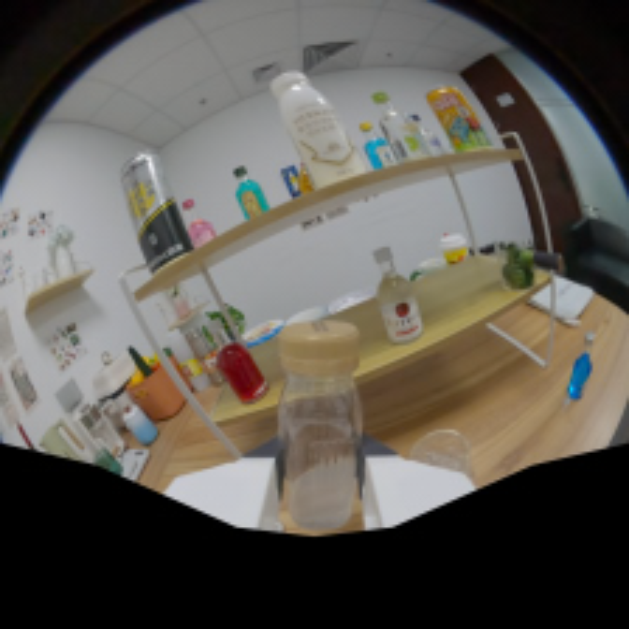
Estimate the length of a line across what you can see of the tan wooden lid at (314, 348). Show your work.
Actual size ≈ 3.0 cm
Edges: (279, 348), (358, 348)
Size in the image = 358 − 279 = 79 px
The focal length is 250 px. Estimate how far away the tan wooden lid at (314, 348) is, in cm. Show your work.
Distance from the camera = focal length × actual size ÷ size in the image = 250 × 3.0 ÷ 79 = 9.5 cm
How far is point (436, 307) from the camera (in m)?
0.284
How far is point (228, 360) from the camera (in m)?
0.243
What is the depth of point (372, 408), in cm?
39.4
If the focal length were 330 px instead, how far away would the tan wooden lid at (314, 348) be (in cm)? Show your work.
Distance from the camera = focal length × actual size ÷ size in the image = 330 × 3.0 ÷ 79 = 12.5 cm
